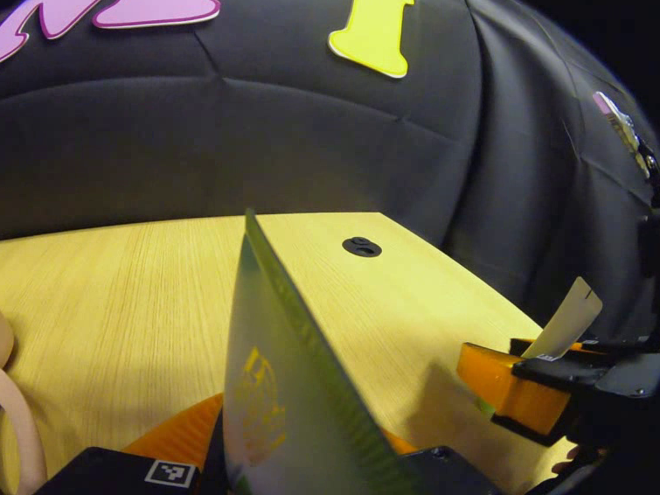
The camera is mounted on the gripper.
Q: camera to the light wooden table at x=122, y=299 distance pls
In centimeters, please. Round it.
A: 21
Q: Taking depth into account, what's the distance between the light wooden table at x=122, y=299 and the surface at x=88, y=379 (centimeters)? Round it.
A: 10
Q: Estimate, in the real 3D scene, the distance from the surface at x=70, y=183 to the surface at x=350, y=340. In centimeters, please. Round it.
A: 41
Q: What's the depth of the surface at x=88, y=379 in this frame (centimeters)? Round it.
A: 12
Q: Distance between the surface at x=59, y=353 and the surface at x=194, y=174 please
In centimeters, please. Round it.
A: 29
